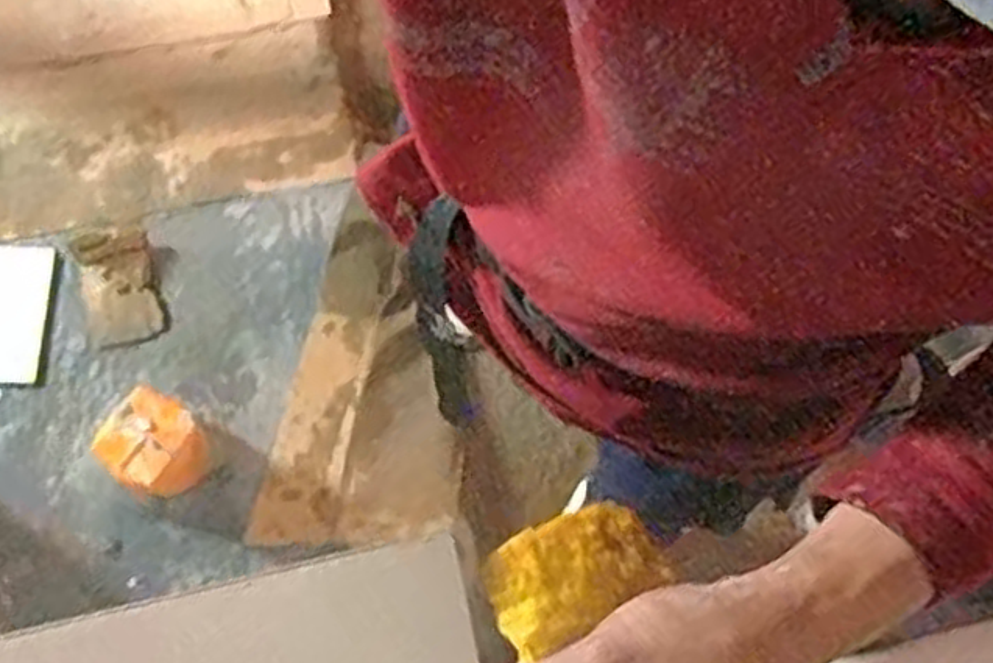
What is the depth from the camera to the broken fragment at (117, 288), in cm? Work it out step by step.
Opposite edges: (105, 229), (133, 345)
Physical size across the line of sight: about 15.8 cm
Apparent size = sqrt((133 - 105)^2 + (345 - 229)^2) = 119 px
Focal length: about 1030 px
Distance = focal length * physical size / apparent size = 1030 * 15.8 / 119 = 136.8 cm
